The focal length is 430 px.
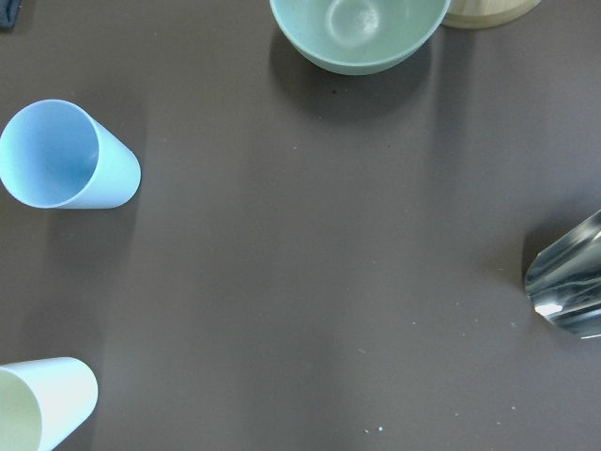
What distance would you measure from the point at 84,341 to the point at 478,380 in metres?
0.324

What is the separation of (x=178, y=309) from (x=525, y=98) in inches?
13.18

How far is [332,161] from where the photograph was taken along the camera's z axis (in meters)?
0.364

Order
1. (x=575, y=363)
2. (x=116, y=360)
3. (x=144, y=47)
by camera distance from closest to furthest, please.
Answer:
(x=575, y=363)
(x=116, y=360)
(x=144, y=47)

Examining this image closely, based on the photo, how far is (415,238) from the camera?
1.154ft

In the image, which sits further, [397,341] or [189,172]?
[189,172]

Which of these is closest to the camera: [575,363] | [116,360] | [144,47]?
[575,363]

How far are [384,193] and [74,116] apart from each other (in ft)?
0.798

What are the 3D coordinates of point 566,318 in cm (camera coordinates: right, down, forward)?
(19.9, 7.1, 32.5)

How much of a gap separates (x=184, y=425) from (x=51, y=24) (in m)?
0.377

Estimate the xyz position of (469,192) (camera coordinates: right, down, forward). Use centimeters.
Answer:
(13.5, -2.6, 35.1)

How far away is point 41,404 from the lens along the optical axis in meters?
0.288

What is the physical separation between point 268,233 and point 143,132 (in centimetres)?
14.4

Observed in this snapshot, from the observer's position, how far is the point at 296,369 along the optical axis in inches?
13.81

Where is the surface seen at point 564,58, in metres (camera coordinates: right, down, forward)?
(0.215, -0.135, 0.354)

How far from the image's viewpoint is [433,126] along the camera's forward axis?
359mm

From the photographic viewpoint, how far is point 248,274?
362 millimetres

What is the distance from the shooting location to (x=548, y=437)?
0.328 metres

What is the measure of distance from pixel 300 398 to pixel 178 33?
33.1 cm

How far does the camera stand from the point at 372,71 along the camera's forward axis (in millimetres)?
325

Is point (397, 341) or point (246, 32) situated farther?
point (246, 32)

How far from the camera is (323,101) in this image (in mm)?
369

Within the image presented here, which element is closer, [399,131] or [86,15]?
[399,131]
